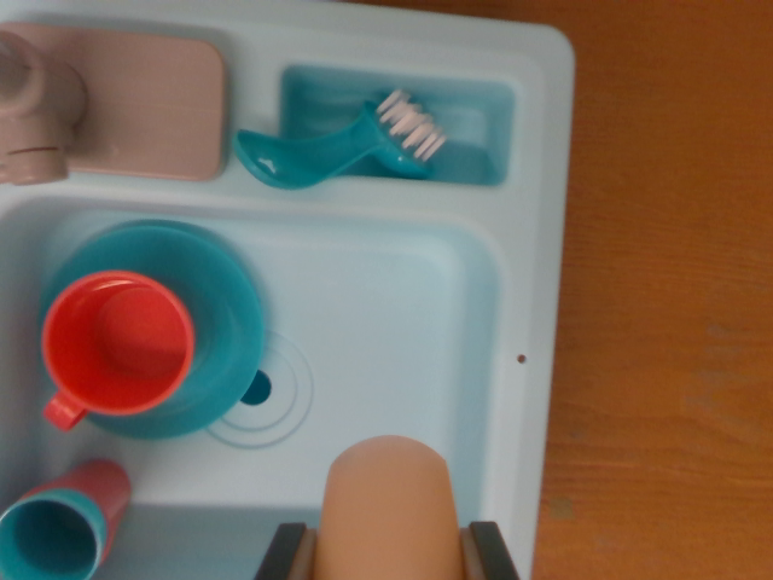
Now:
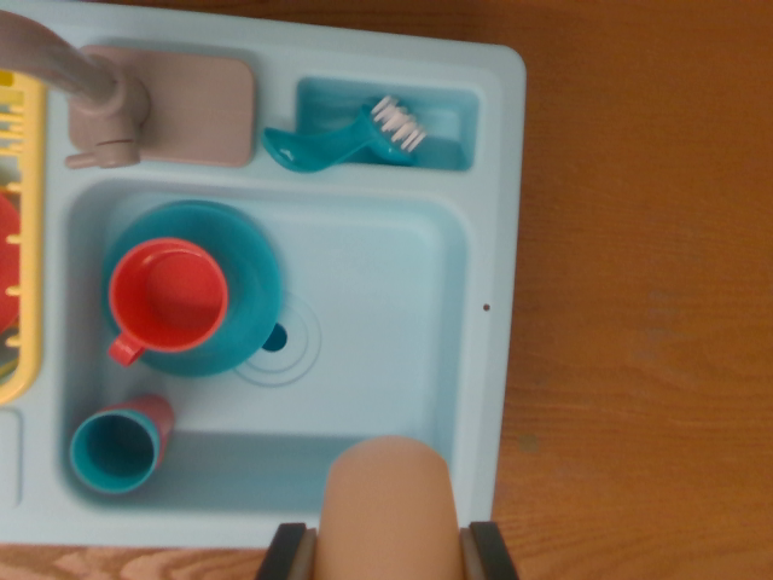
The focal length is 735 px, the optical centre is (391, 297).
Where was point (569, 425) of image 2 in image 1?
[610, 486]
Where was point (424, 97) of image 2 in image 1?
[444, 91]
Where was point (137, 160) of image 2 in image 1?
[64, 174]
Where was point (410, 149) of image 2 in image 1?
[425, 157]
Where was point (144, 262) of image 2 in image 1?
[88, 301]
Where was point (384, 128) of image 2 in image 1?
[393, 131]
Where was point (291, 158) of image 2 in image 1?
[273, 170]
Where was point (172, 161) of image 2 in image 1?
[116, 174]
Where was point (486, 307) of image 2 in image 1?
[521, 357]
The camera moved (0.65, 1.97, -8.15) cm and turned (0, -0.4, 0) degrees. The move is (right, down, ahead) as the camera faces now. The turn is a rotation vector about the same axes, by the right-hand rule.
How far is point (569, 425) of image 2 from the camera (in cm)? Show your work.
Match in image 1: (610, 486)
Lens distortion: small
Without the rotation = (610, 486) rotated by (0, 0.4, 0) degrees = (616, 486)
Parallax in y = 486 - 425 = 61 px
Pixels from centre = 486 - 297 = 189 px
Depth = (focal length * move down - pixels from centre * move ahead) / parallax = (735 * 1.97 - 189 * (-8.15)) / 61 = (1447.95 - (-1540.35)) / 61 = 2988.3 / 61 = 49.0 cm
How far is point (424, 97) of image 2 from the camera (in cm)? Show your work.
Match in image 1: (444, 91)
Lens distortion: small
Without the rotation = (444, 91) rotated by (0, 0.4, 0) degrees = (449, 91)
Parallax in x = 449 - 424 = 25 px
Pixels from centre = 449 - 391 = 58 px
Depth = (focal length * move right - pixels from centre * move ahead) / parallax = (735 * 0.65 - 58 * (-8.15)) / 25 = (477.75 - (-472.7)) / 25 = 950.45 / 25 = 38.0 cm
